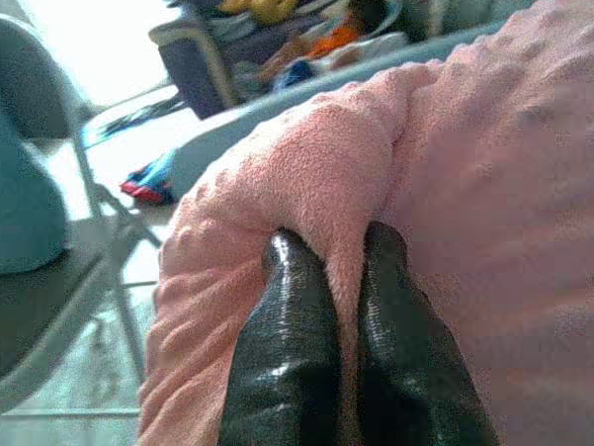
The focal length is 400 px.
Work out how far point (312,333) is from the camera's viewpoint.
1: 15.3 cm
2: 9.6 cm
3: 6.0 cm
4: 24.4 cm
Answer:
3
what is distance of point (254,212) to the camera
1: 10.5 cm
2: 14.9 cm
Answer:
1
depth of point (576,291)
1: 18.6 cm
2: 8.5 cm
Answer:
2
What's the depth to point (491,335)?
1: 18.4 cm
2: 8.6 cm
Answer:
2
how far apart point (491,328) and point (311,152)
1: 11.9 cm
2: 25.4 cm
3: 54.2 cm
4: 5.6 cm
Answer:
4
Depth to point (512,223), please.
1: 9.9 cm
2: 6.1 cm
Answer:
1
